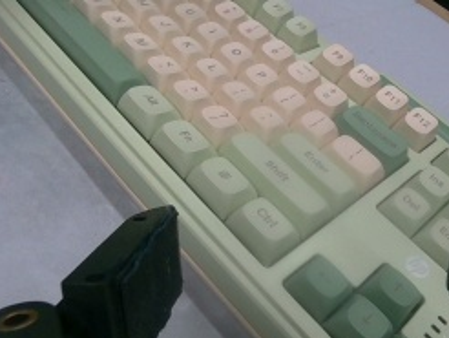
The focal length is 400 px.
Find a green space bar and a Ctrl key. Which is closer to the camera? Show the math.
Green space bar: at (97, 59), depth ≈ 16.7 cm
Ctrl key: at (260, 223), depth ≈ 13.9 cm
Comparison: 13.9 < 16.7
Answer: Ctrl key
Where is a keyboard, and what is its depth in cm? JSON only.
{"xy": [240, 119], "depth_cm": 17.4}
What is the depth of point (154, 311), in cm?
8.2
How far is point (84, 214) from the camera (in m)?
0.15
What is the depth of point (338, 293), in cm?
13.1
